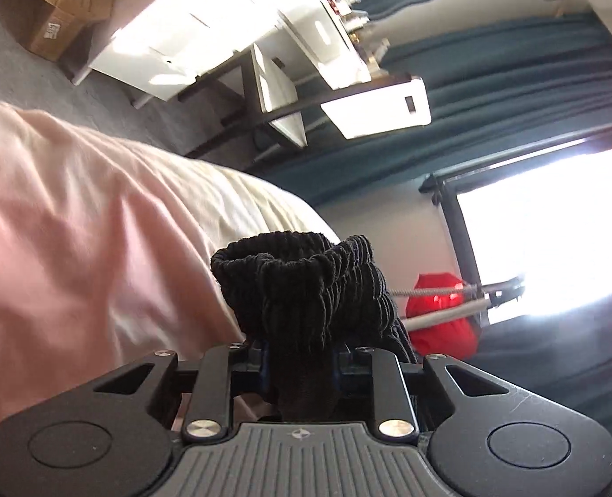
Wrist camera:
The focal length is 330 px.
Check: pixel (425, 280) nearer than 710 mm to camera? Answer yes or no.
No.
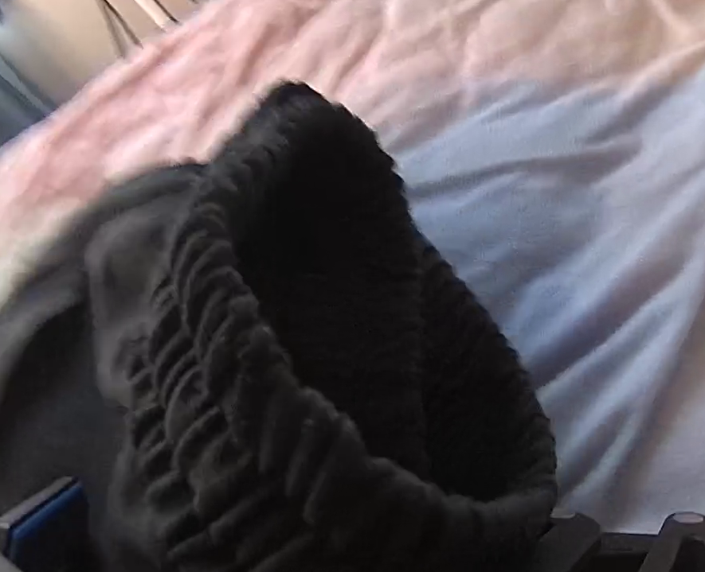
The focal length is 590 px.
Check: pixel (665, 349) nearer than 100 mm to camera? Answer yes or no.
No.
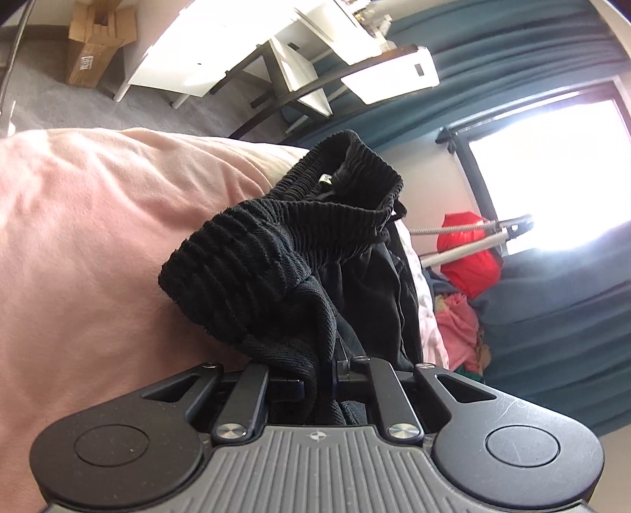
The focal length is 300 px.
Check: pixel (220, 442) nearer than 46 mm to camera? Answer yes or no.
No.
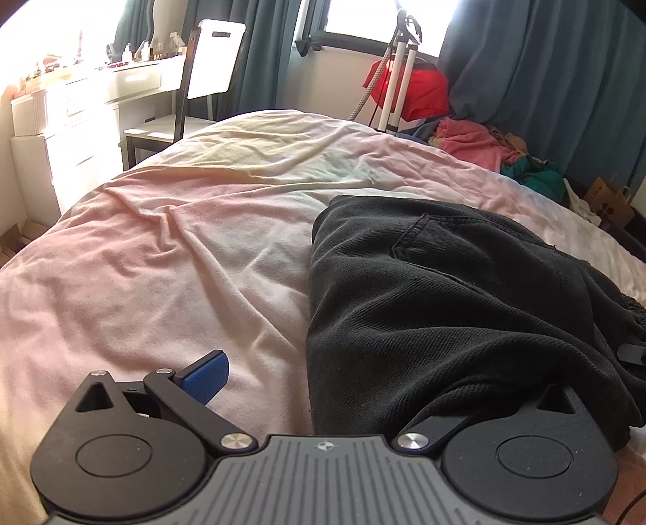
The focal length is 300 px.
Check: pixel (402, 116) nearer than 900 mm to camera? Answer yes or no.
No.
